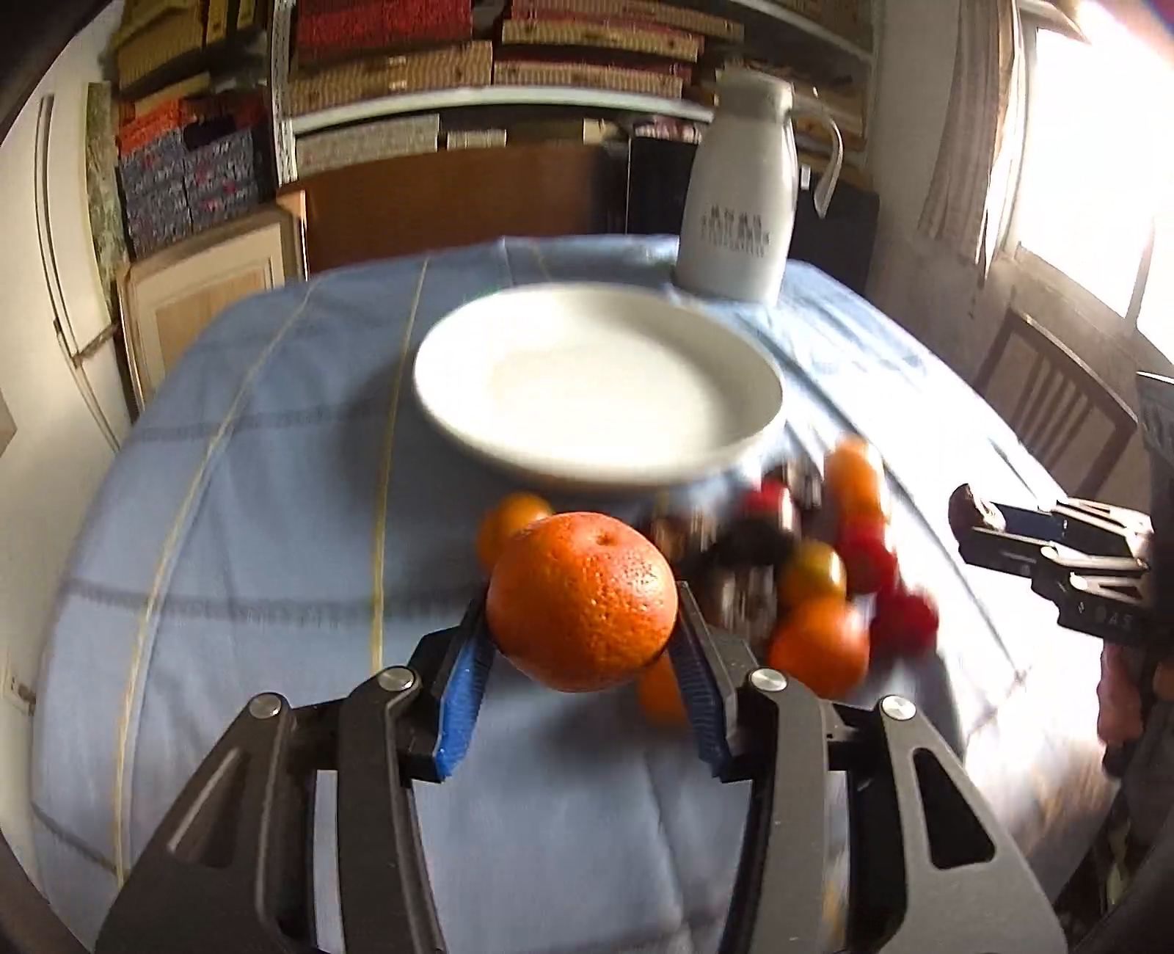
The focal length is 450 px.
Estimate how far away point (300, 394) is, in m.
0.312
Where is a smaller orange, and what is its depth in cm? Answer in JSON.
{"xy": [515, 511], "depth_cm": 19.5}
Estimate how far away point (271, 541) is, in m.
0.212
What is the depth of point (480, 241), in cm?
106.7
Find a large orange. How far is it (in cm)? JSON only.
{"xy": [580, 604], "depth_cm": 8.8}
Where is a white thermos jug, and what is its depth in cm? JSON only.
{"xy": [743, 183], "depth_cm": 40.2}
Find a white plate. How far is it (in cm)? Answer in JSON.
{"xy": [585, 385], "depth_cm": 32.3}
